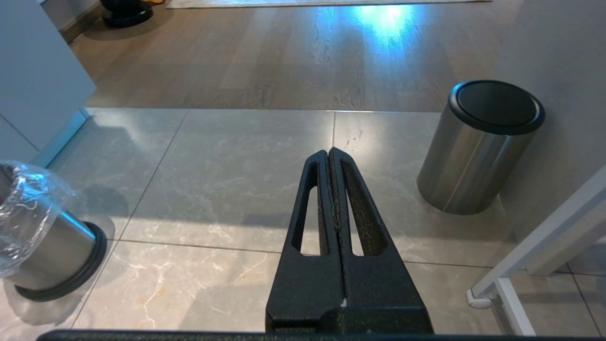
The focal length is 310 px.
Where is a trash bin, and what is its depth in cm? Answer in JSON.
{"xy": [493, 115], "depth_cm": 66.1}
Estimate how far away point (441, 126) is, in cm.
74.1
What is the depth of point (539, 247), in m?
0.50
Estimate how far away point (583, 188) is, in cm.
42.0
